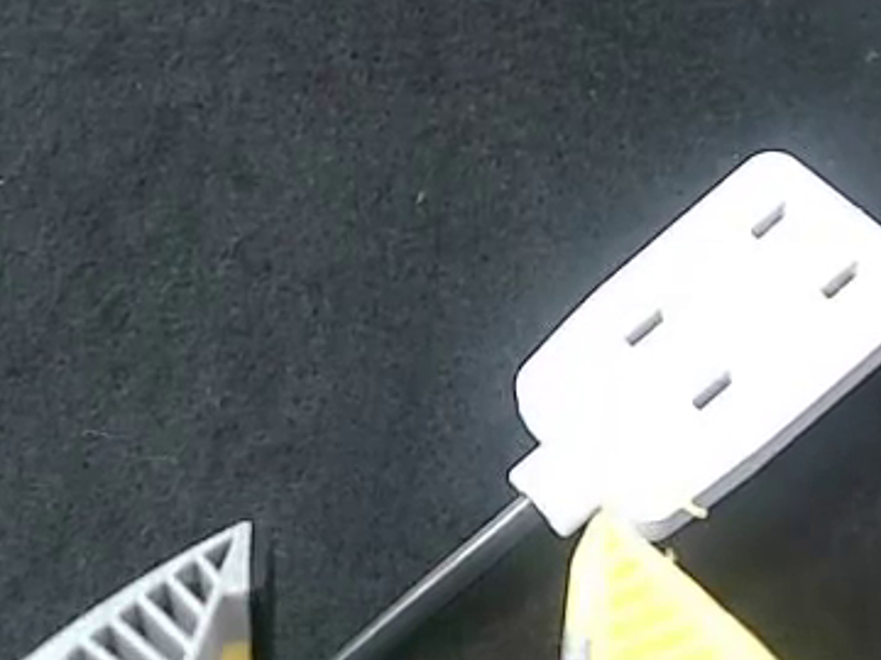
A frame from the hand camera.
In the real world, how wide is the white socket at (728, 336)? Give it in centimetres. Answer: 3.0 cm
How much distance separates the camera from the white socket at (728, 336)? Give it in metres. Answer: 0.142 m
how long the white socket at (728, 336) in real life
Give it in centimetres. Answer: 5.6 cm
